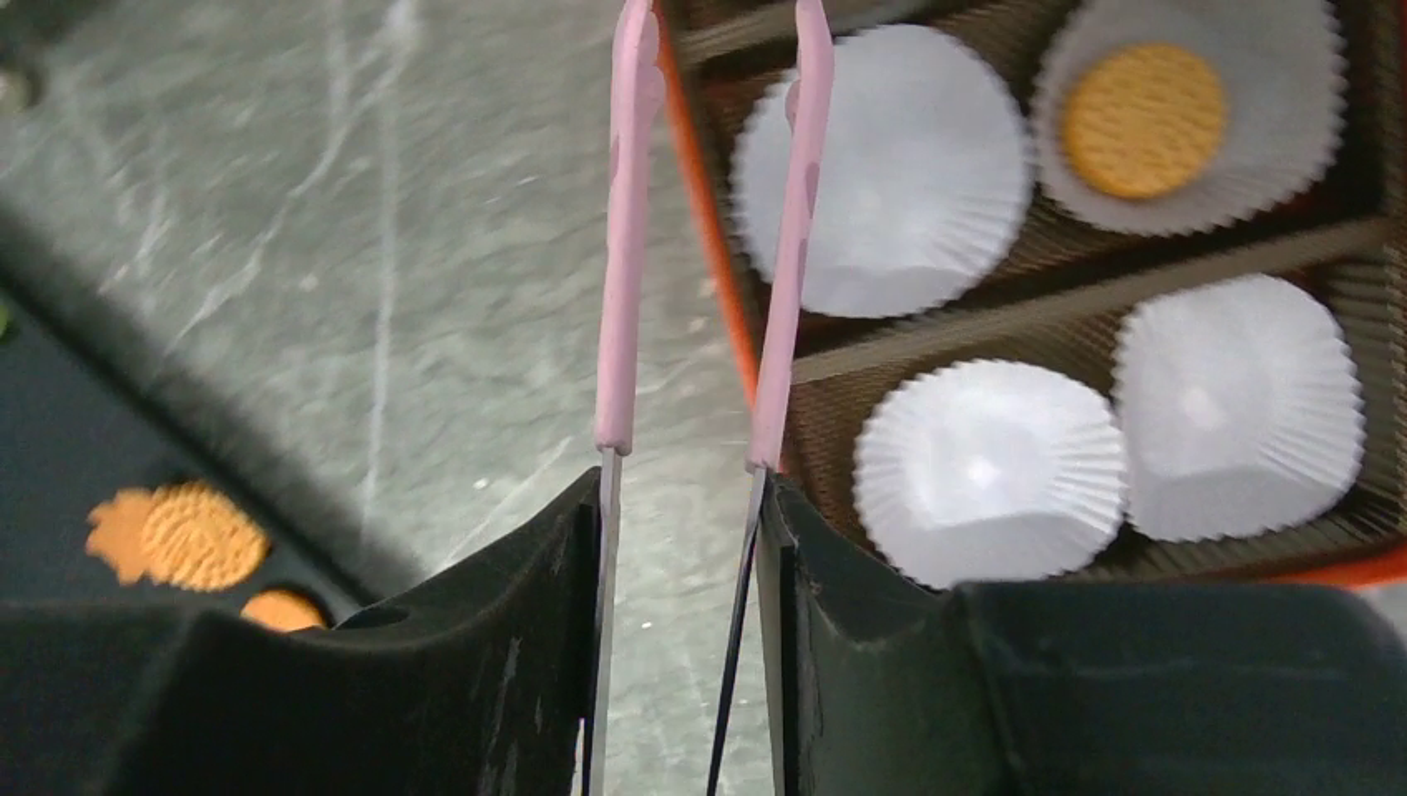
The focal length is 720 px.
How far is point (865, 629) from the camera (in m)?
0.066
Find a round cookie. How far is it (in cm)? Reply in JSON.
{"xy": [1145, 103], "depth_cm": 23.0}
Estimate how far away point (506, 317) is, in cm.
28.9
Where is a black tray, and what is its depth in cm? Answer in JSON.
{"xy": [90, 443], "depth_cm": 32.4}
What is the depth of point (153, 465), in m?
0.324
